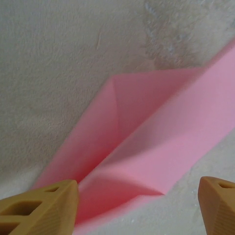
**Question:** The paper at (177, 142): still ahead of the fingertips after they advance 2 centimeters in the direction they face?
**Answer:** Yep.

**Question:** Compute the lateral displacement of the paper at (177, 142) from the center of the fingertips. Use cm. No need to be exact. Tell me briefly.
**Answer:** Taken left-right from the claw, the paper at (177, 142) is located 3 centimeters right.

